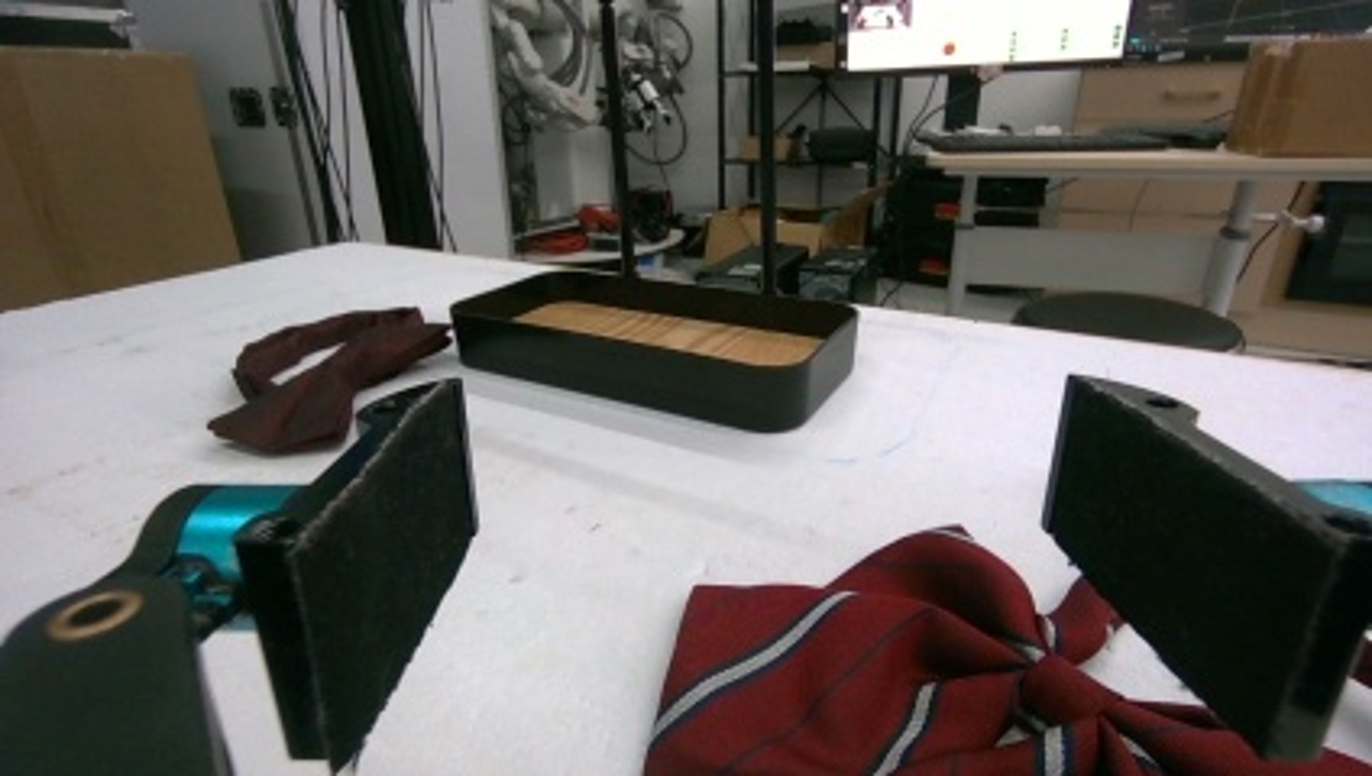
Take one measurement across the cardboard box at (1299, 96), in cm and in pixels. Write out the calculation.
Physical size ≈ 16.9 cm
Endpoints: (1299, 43), (1299, 153)
Size in pixels = 153 − 43 = 110 px
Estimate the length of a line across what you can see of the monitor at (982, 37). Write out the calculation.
Physical size ≈ 58.6 cm
Endpoints: (839, 37), (1124, 37)
Size in pixels = 1124 − 839 = 285 px
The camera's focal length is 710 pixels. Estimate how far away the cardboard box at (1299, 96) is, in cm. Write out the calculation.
Distance from the camera = focal length × physical size ÷ size in pixels = 710 × 16.9 ÷ 110 = 109.1 cm
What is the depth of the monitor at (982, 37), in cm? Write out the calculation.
Distance from the camera = focal length × physical size ÷ size in pixels = 710 × 58.6 ÷ 285 = 146.0 cm
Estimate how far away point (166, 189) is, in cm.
171.3
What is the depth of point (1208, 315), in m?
1.092
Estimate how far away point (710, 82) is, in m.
3.177
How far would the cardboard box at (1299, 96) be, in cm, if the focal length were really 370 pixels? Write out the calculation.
Distance from the camera = focal length × physical size ÷ size in pixels = 370 × 16.9 ÷ 110 = 56.8 cm
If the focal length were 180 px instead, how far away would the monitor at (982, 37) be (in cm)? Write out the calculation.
Distance from the camera = focal length × physical size ÷ size in pixels = 180 × 58.6 ÷ 285 = 37.0 cm
